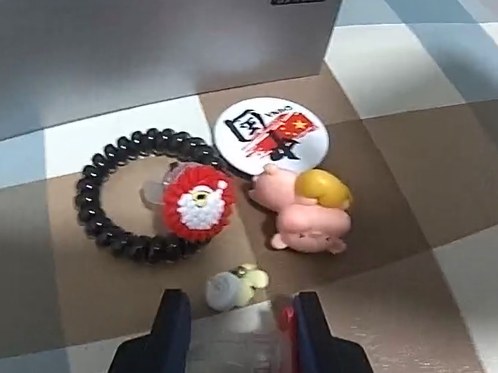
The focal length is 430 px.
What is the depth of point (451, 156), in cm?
16.8
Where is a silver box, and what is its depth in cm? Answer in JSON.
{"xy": [97, 37], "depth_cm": 13.0}
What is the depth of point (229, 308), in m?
0.123
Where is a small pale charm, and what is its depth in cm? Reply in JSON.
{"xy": [234, 286], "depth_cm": 12.2}
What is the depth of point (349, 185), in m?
0.155
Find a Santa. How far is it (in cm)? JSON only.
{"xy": [200, 205], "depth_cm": 12.4}
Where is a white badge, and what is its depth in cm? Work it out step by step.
Location: (272, 138)
Opposite edges: (214, 144), (326, 128)
Size in the image = √((326 - 214)² + (144 - 128)²) = 113 px
Real size ≈ 4.3 cm
Depth = focal length × real size / size in the image = 430 × 4.3 / 113 = 16.4 cm
